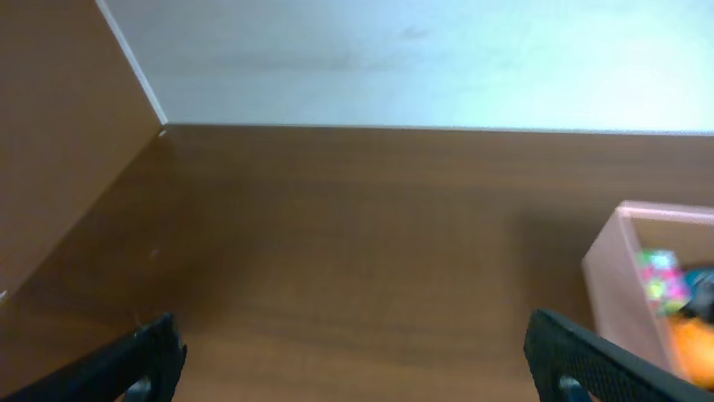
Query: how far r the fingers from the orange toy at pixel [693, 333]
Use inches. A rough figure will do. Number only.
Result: 14
